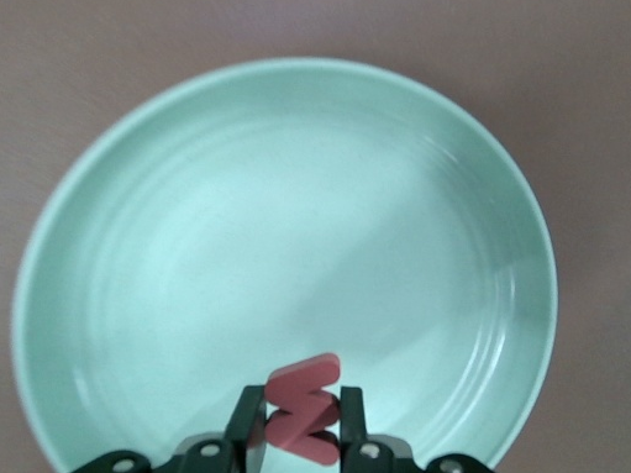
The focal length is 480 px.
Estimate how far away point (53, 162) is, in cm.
17.0
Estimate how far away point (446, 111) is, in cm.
16.5
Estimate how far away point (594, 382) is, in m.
0.235
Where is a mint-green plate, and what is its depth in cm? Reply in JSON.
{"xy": [279, 213], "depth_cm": 18.3}
